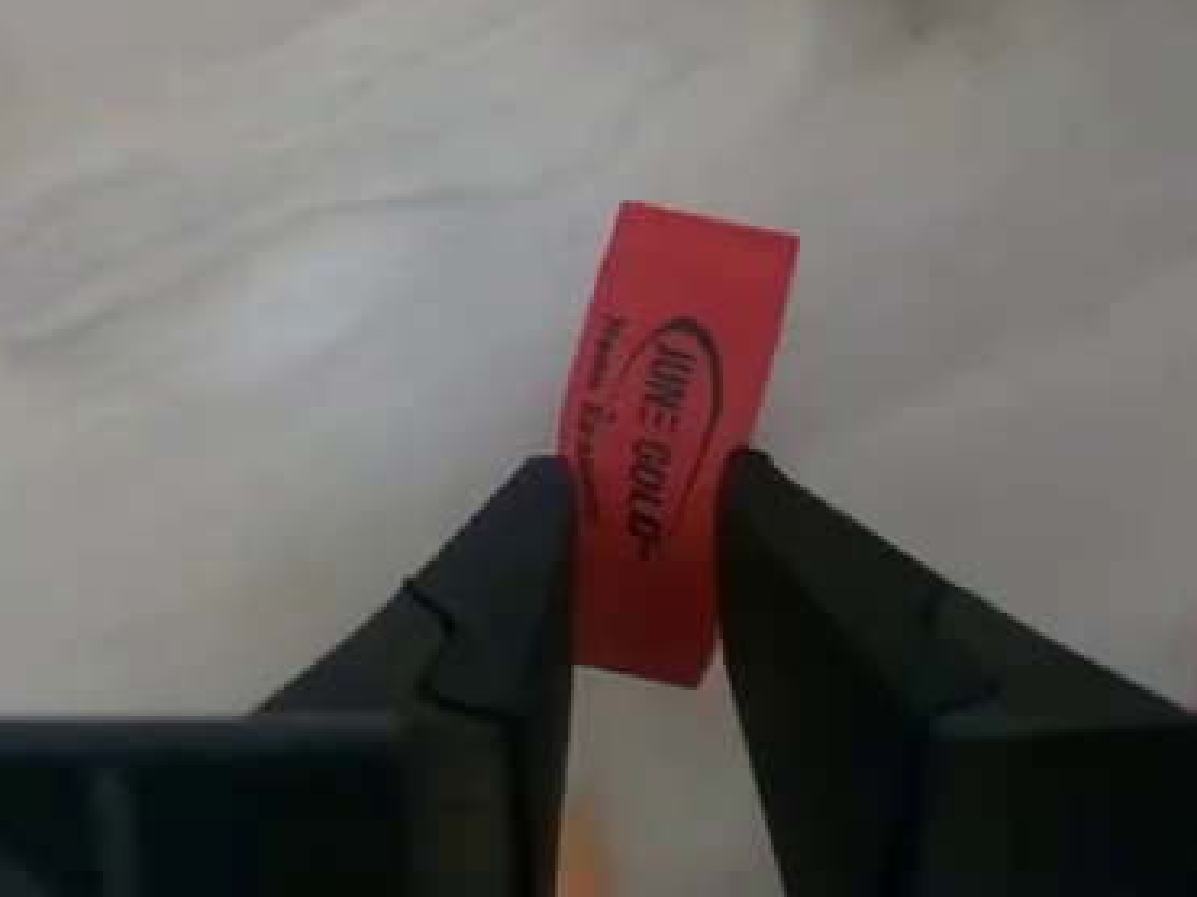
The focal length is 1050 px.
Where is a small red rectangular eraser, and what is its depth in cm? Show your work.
Pixel: (653, 485)
Edges: (608, 668), (704, 217)
Apparent size = √((704 − 608)² + (668 − 217)²) = 461 px
Actual size ≈ 4.7 cm
Depth = focal length × actual size / apparent size = 1050 × 4.7 / 461 = 10.7 cm
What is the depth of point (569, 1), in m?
0.160
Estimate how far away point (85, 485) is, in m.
0.154
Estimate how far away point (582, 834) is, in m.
0.147
